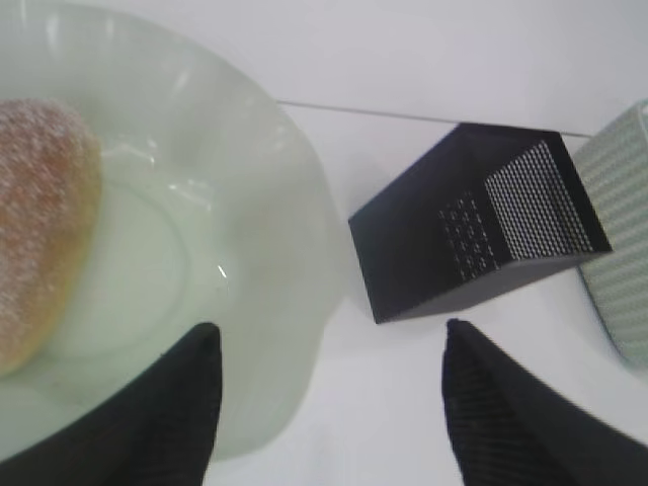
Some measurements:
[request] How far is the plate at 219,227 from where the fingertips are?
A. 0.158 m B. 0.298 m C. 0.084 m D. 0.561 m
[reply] A.
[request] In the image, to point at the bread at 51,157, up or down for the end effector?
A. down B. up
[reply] B.
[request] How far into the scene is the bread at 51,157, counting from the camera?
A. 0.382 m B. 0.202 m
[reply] B.
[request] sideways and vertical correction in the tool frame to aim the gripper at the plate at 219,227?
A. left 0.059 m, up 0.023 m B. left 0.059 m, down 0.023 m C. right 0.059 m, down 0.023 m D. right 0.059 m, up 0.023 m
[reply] B.
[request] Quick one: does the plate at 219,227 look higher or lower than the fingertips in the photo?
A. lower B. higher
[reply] B.
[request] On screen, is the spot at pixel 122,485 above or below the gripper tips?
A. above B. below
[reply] B.
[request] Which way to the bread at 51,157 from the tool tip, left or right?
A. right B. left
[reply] B.
